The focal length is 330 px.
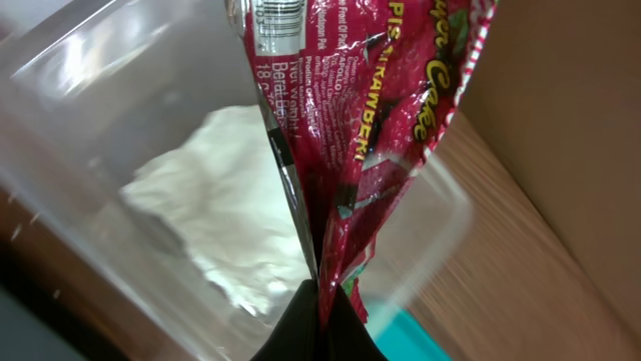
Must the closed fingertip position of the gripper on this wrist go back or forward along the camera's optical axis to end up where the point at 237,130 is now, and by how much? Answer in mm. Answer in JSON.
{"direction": "forward", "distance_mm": 162}

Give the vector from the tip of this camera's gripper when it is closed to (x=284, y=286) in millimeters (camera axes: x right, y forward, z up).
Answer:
(-31, 182, -55)

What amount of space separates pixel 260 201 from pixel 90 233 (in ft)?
0.473

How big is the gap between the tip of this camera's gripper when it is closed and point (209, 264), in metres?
0.194

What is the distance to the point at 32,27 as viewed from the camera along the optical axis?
236 mm

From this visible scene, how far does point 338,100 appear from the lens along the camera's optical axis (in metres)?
0.090

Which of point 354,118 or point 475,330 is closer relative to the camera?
point 354,118

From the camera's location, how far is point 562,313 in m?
0.360

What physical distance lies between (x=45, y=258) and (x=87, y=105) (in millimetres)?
126

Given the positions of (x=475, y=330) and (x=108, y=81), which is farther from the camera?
(x=475, y=330)

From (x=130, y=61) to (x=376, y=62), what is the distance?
263 millimetres

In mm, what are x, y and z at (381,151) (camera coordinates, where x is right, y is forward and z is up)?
(16, 89, 8)

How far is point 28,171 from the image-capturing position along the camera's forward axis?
255 mm

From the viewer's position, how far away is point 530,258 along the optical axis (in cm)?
35.4

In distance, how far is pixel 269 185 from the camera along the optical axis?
0.825 ft

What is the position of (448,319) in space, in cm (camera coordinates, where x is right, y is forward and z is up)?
(12.8, 32.9, -14.0)

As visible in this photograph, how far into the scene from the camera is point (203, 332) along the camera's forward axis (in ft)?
0.910

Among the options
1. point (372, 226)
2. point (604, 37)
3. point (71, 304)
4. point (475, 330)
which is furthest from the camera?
point (475, 330)

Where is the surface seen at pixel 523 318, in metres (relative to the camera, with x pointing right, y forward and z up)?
(0.218, 0.349, -0.148)

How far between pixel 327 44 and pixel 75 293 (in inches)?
11.44

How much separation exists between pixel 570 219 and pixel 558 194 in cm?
3.3

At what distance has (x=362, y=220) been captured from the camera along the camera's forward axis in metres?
0.086

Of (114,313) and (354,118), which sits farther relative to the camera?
(114,313)

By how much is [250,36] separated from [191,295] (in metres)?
0.250

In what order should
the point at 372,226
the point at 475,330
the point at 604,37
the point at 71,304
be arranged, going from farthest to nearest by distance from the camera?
1. the point at 475,330
2. the point at 71,304
3. the point at 604,37
4. the point at 372,226

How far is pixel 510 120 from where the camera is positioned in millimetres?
307

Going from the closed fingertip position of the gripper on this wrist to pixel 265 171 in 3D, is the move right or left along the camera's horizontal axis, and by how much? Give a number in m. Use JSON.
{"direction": "left", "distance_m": 0.042}
